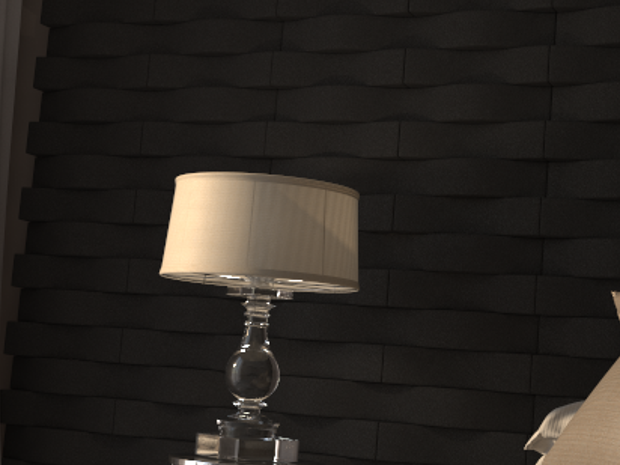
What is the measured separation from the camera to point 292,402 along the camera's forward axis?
356cm

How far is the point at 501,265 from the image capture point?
11.1 ft

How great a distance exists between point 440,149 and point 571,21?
0.48 meters

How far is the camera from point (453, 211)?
136 inches

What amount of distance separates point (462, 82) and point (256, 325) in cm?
92

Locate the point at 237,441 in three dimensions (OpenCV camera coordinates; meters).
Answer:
(-0.16, 0.46, 2.97)

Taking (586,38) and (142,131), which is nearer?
(586,38)

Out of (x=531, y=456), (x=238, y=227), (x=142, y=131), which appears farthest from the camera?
(x=142, y=131)

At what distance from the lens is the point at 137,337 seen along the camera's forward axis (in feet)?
12.4

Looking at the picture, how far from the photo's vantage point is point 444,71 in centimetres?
351

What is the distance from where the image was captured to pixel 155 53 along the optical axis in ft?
12.9

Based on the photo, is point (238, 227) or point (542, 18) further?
point (542, 18)

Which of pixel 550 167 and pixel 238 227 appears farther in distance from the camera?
pixel 550 167

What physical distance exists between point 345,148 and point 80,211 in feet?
2.82

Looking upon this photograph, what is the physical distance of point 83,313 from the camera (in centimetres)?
388

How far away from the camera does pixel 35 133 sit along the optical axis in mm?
4024

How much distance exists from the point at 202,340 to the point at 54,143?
78 centimetres

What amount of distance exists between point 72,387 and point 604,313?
1544mm

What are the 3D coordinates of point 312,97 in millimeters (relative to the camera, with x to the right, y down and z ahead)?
(8, -374, 3657)

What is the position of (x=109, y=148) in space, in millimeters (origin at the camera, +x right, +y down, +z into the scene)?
(-586, -248, 3935)

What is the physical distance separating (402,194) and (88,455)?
1185 millimetres

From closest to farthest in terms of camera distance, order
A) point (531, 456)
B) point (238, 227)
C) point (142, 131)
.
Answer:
point (238, 227) < point (531, 456) < point (142, 131)

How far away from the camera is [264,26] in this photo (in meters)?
3.78
